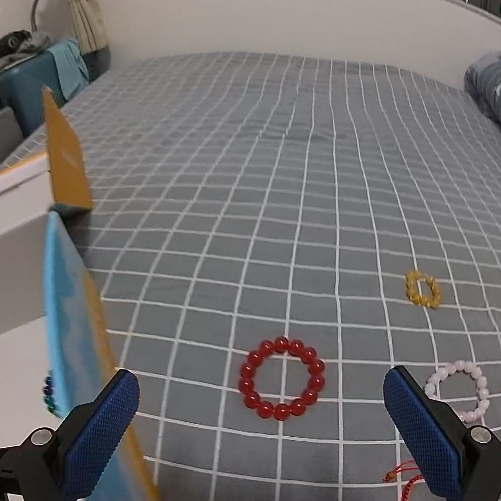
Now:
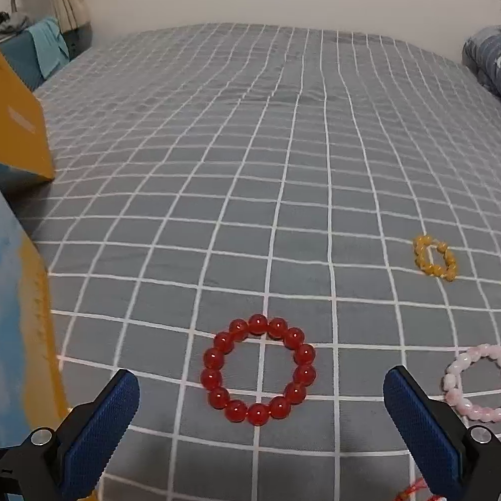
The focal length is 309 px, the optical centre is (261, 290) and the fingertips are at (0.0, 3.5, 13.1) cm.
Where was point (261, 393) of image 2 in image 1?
[284, 396]
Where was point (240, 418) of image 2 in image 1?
[268, 415]
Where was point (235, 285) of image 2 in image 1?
[263, 313]
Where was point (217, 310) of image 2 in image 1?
[249, 333]
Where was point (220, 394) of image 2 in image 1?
[253, 396]
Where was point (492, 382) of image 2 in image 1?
[467, 391]
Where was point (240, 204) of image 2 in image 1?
[264, 243]
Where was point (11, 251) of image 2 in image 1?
[79, 282]
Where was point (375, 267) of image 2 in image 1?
[373, 299]
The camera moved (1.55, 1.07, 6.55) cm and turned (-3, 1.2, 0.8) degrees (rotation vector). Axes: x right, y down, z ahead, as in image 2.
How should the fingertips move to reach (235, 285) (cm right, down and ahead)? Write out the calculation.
In image 1: (263, 313)
Lens distortion: small
With the camera's turn undone = (263, 313) rotated by (3, -1.2, -0.8) degrees = (257, 297)
Disparity in x = 257 - 235 = 22 px
Pixels from centre = 257 - 261 = -4 px
Depth = (focal length * move right - pixels from centre * move ahead) / disparity = (309 * 1.55 - (-4) * 6.55) / 22 = (478.95 - (-26.2)) / 22 = 505.15 / 22 = 23.0 cm
Right of the camera = (x - centre x) * depth / focal length = (235 - 261) * 23.0 / 309 = -1.9 cm
Down from the camera = (y - centre y) * depth / focal length = (285 - 290) * 23.0 / 309 = -0.4 cm
From the fingertips = (right, down, depth) - fingertips = (-1.9, -0.4, 23.0) - (0.0, 3.5, 13.1) = (-1.9, -3.9, 9.9) cm
Would closing now pinch that exact spot? no
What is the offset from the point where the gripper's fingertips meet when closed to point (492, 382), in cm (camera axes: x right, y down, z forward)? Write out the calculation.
In image 1: (467, 391)
Lens distortion: too large to triangulate
Estimated depth ≈ 18.4 cm
Right of the camera ≈ 18.2 cm
Down from the camera ≈ 7.2 cm
From the fingertips = (right, down, depth) - fingertips = (18.2, 7.2, 18.4) - (0.0, 3.5, 13.1) = (18.2, 3.7, 5.3) cm
Would closing now pinch that exact spot? no
